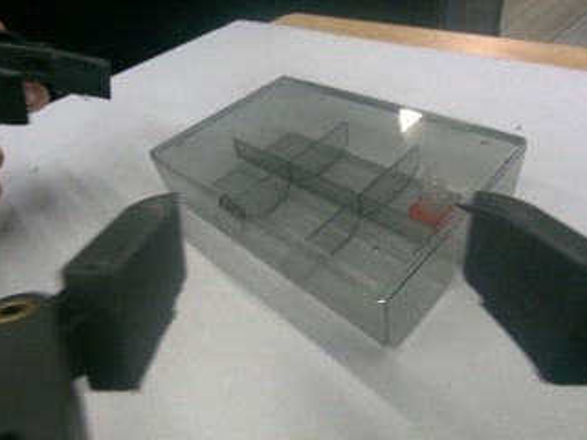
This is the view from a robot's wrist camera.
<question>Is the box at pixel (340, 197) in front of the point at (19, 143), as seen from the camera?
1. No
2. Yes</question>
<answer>2</answer>
